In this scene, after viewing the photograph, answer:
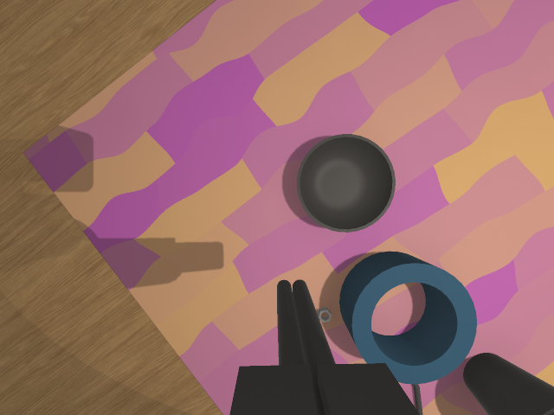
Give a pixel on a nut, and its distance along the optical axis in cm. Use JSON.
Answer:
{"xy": [325, 318], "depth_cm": 26.4}

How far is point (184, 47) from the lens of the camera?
0.260m

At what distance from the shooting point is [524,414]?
0.644ft

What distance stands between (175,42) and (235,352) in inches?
13.46

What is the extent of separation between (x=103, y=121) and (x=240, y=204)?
17.3 cm

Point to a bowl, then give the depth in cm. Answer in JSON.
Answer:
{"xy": [345, 182], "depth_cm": 25.8}

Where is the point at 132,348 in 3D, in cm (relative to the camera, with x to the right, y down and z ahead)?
(-54.7, 53.4, 92.2)

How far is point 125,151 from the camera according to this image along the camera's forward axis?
0.265m

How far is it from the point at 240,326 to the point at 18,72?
125.8 cm

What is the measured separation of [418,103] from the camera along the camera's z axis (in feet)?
0.843

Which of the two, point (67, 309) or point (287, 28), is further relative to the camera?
point (67, 309)

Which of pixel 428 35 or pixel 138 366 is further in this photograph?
pixel 138 366

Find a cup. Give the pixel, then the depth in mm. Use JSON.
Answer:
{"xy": [506, 387], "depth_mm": 219}

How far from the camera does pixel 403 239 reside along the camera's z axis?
263 mm

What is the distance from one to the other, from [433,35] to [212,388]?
44.8cm

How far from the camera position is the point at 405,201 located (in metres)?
0.261

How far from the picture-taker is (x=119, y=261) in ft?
0.886

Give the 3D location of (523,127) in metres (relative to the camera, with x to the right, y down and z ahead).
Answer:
(0.258, -0.084, 0.256)

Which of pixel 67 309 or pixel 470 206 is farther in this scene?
pixel 67 309

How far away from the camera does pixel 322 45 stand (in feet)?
0.842
